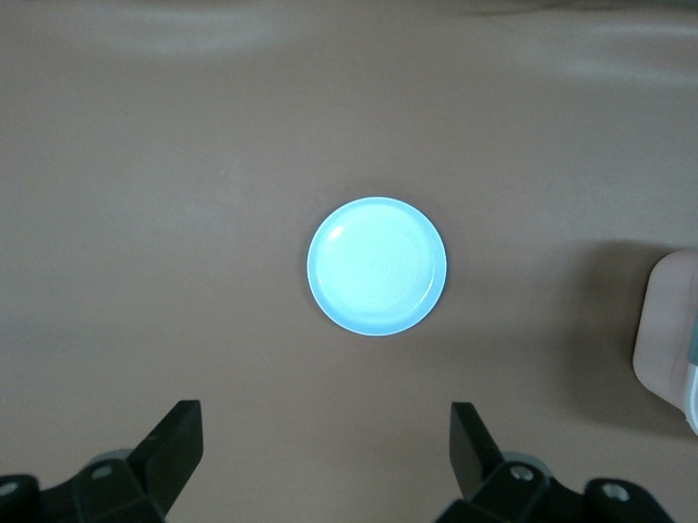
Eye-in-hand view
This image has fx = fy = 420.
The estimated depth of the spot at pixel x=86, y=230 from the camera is 59 cm.
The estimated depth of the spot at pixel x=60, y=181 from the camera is 59 cm.
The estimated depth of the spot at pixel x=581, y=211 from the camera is 57 cm.
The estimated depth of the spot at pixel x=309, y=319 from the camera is 59 cm.
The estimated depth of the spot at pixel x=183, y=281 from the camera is 59 cm.
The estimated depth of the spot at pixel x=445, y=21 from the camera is 56 cm.
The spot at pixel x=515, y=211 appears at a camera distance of 57 cm.
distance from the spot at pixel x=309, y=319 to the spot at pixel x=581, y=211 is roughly 40 cm
